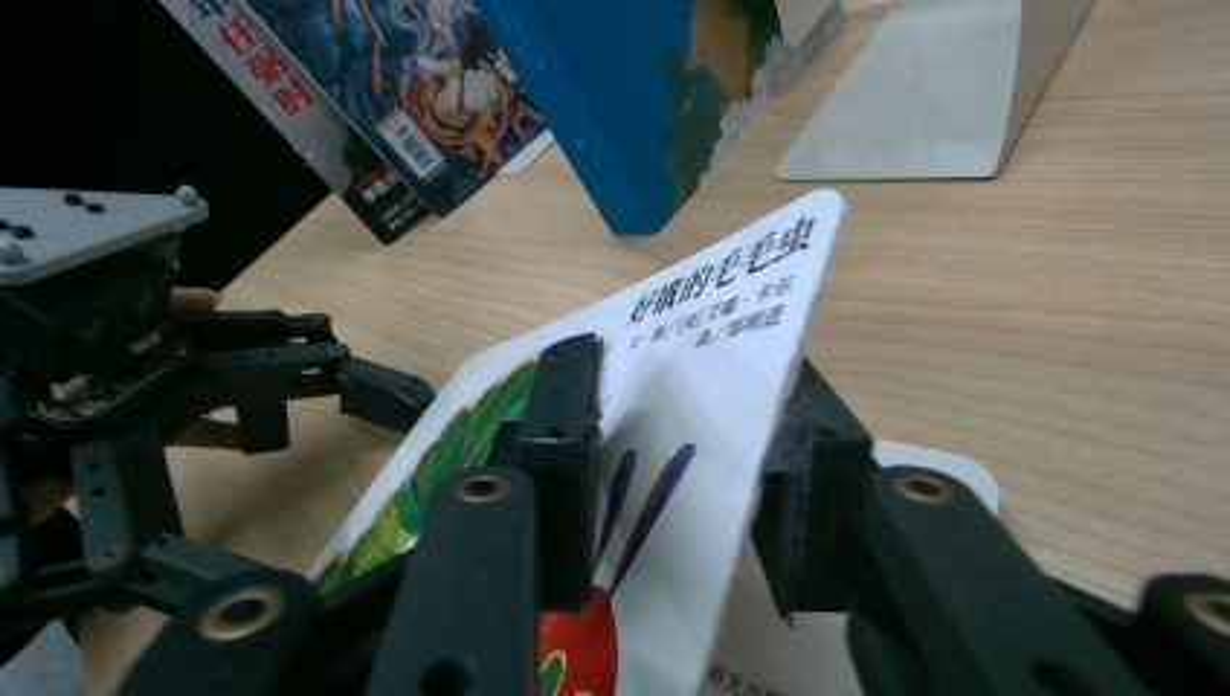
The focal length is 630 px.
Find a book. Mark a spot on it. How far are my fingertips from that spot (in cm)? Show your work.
Where the fingertips would meet: at (663, 384), depth: about 11.2 cm
Book: at (262, 65), depth: about 35.9 cm
Ahead = object depth - fingertip depth = 35.9 - 11.2 = 24.7 cm
Right of the fingertips: about -21.0 cm
Down from the fingertips: about -16.9 cm
Distance = sqrt(ahead^2 + right^2 + down^2) = sqrt(24.7^2 + (-21.0)^2 + (-16.9)^2) = 36.6 cm
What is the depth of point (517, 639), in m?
0.05
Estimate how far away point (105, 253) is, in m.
0.19
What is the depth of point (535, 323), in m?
0.27
